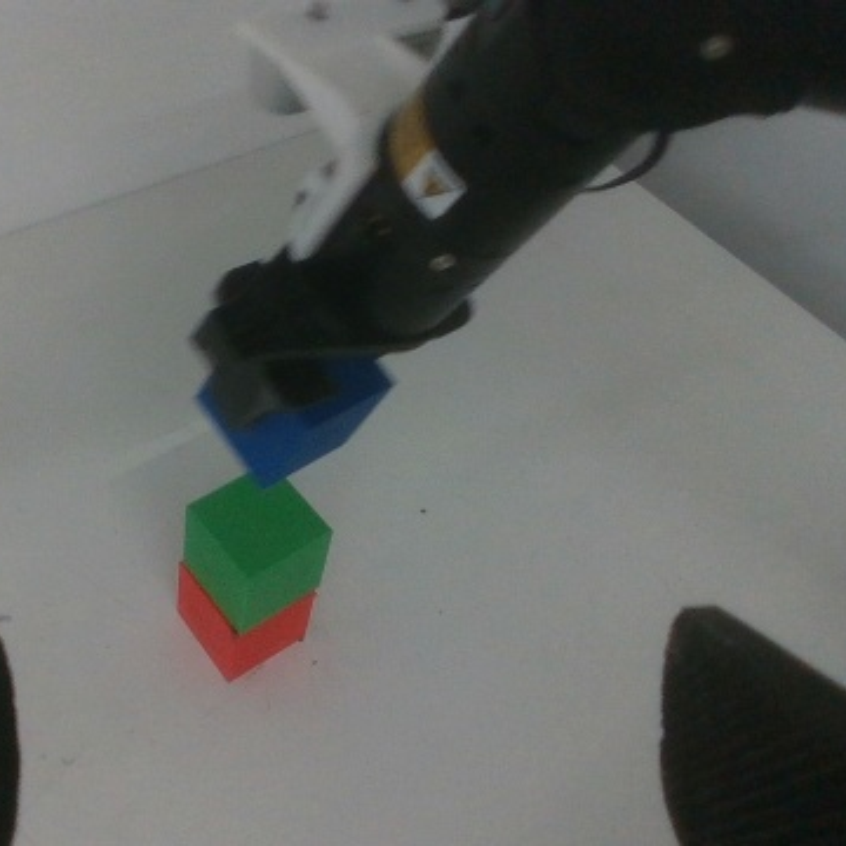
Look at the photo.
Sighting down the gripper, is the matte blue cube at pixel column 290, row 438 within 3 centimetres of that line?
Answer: No
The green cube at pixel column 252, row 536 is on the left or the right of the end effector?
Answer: Left
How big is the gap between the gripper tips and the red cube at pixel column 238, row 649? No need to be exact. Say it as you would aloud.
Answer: Forty-two centimetres
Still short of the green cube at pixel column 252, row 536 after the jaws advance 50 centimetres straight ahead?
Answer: No
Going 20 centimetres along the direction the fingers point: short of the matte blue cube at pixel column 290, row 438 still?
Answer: Yes
